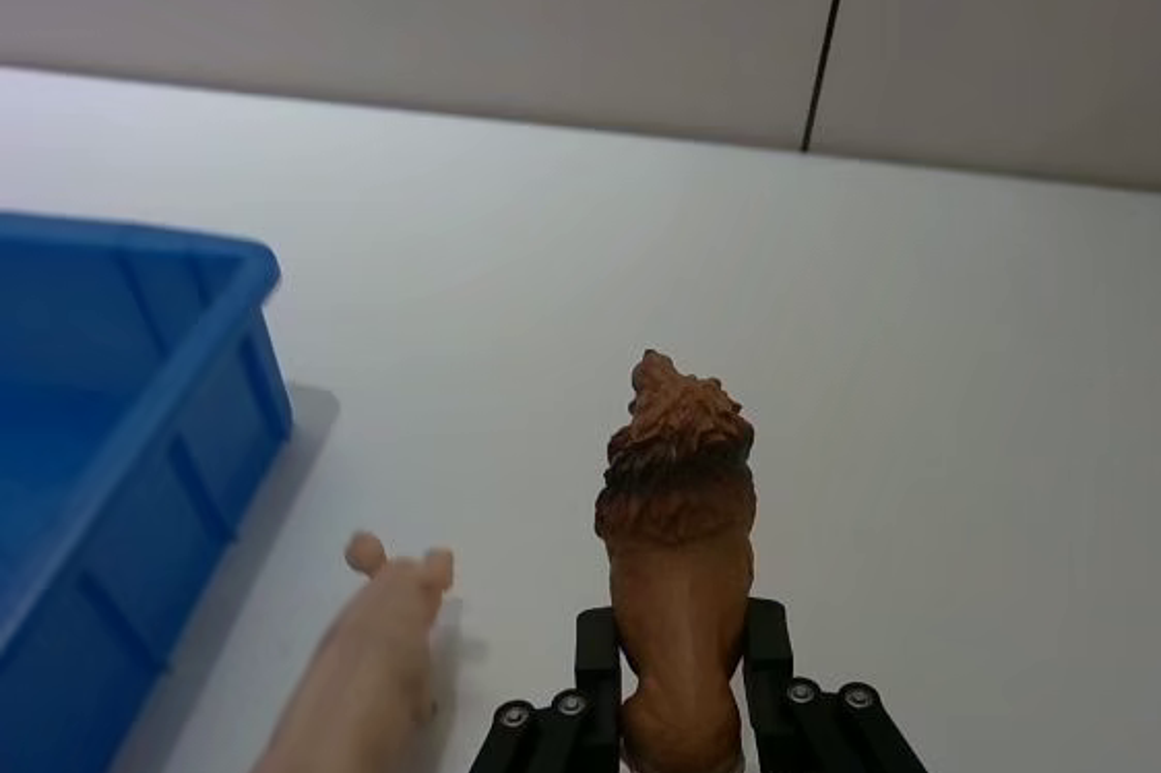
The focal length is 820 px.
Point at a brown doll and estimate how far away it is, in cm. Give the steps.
Location: (670, 548)
Endpoints: (610, 571), (752, 576)
Span in pixels = √((752 − 610)² + (576 − 571)²) = 142 px
Actual span ≈ 2.8 cm
Depth = focal length × actual span / span in pixels = 820 × 2.8 / 142 = 16.2 cm
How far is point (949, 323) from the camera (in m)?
0.389
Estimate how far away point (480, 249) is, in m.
0.401
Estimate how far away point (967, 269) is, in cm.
42.1
